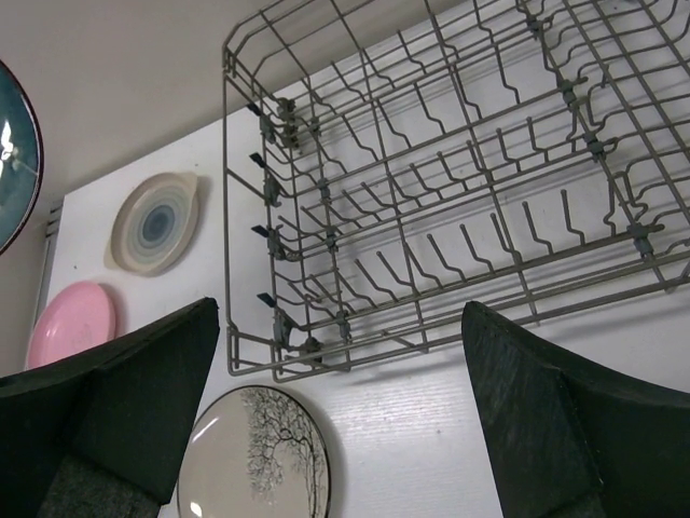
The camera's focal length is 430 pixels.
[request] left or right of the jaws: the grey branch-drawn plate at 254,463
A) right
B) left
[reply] B
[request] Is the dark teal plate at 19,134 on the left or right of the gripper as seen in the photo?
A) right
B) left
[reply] B
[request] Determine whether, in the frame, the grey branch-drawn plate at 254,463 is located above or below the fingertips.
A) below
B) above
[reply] A
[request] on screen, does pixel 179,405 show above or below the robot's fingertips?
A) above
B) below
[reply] B
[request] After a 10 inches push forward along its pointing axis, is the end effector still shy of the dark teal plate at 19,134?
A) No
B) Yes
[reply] A
